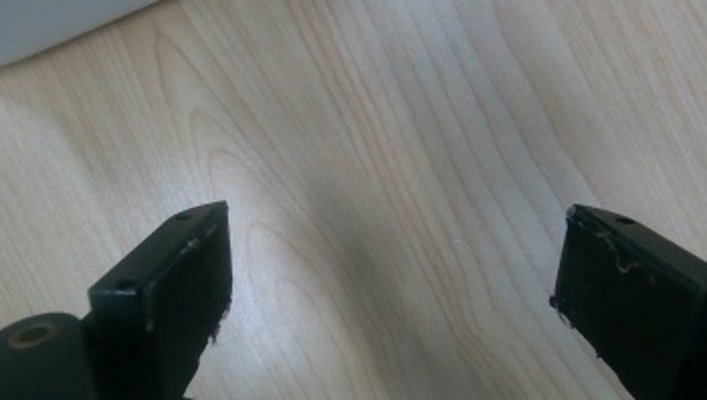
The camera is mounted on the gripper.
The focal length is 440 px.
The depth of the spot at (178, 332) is 7 cm.
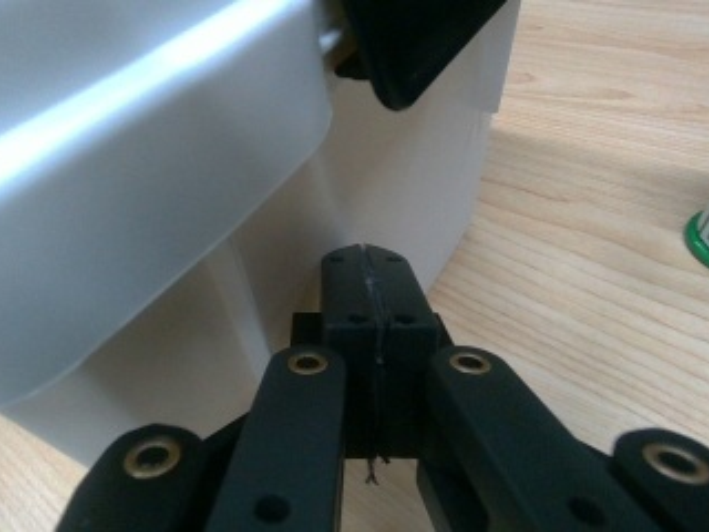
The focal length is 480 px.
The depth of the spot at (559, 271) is 19 cm.
